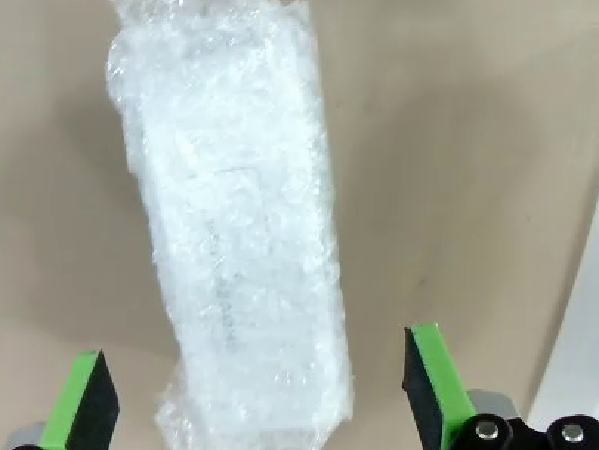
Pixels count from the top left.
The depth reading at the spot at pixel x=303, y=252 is 15.8 centimeters.
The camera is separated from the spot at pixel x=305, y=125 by 14.8 centimeters.
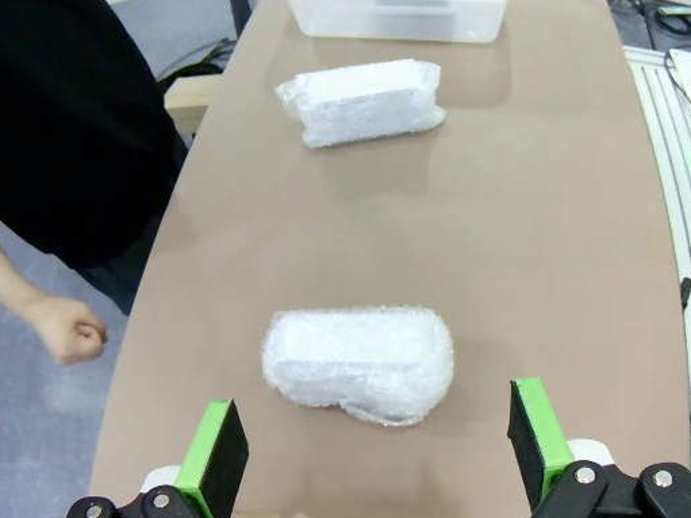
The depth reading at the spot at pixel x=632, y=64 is 78.1 centimeters.
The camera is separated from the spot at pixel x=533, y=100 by 58.5 centimeters.
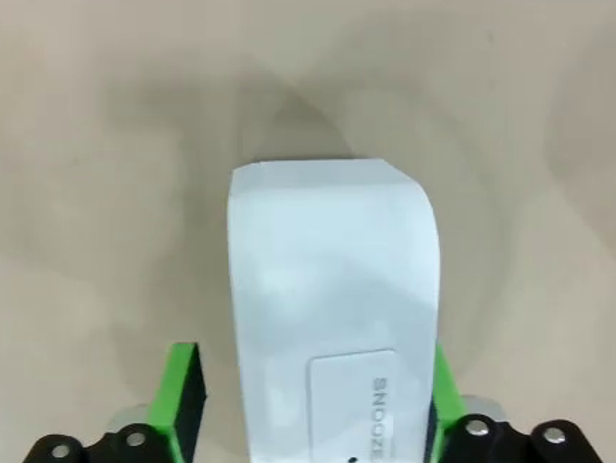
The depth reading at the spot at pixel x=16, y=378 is 18.6 centimeters.
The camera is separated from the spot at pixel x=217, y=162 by 17.3 centimeters.
